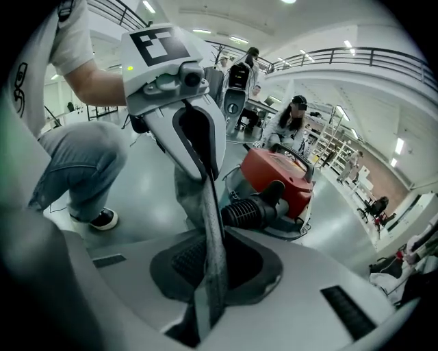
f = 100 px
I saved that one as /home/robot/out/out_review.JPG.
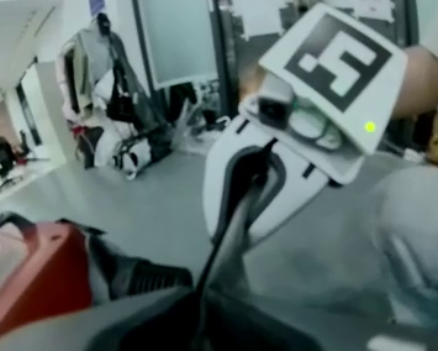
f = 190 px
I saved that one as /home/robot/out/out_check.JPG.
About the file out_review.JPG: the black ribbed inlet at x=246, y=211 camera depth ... 16 centimetres
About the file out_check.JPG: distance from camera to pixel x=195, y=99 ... 221 centimetres
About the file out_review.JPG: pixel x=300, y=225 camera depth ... 20 centimetres
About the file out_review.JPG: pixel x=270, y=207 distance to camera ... 17 centimetres
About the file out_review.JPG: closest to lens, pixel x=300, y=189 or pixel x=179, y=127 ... pixel x=179, y=127
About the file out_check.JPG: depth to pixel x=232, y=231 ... 14 centimetres
